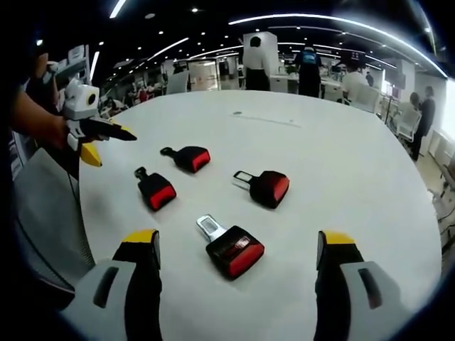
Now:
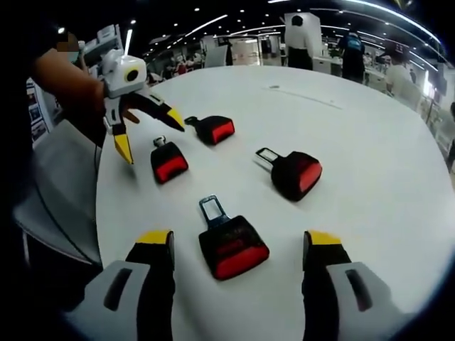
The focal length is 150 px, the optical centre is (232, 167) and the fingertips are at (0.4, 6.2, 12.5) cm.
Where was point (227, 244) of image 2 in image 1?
[231, 248]
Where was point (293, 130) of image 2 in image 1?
[260, 152]
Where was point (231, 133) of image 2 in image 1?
[207, 161]
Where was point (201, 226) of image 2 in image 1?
[204, 241]
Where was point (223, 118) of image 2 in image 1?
[199, 148]
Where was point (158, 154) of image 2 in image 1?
[146, 185]
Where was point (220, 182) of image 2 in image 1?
[208, 203]
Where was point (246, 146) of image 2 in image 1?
[222, 171]
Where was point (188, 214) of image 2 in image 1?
[188, 234]
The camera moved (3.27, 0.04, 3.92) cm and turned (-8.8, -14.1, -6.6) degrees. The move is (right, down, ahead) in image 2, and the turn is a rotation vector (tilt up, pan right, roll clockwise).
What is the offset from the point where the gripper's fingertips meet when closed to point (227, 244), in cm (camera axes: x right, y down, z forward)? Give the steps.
Same point in image 1: (231, 248)
Lens distortion: small
Without the rotation = (231, 248) rotated by (8.8, 14.1, 6.6) degrees = (260, 223)
Disparity in x = 260 - 227 = 33 px
Pixels from centre = 260 - 232 = 28 px
Depth = (focal length * move right - pixels from centre * move ahead) / disparity = (150 * 3.27 - 28 * 3.92) / 33 = (490.5 - 109.76) / 33 = 380.74 / 33 = 11.5 cm
Right of the camera ~ -0.4 cm
Down from the camera ~ 6.5 cm
Offset = (right, down, depth) - fingertips = (-0.4, 6.5, 11.5) - (0.4, 6.2, 12.5) = (-0.8, 0.3, -1.0) cm
Between the fingers? yes
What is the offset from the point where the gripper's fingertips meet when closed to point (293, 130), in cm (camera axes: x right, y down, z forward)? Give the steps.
Same point in image 1: (260, 152)
Lens distortion: too large to triangulate
Depth by eye ~ 26.7 cm
Right of the camera ~ 11.8 cm
Down from the camera ~ -7.1 cm
Offset = (right, down, depth) - fingertips = (11.8, -7.1, 26.7) - (0.4, 6.2, 12.5) = (11.4, -13.3, 14.2) cm
Between the fingers? no
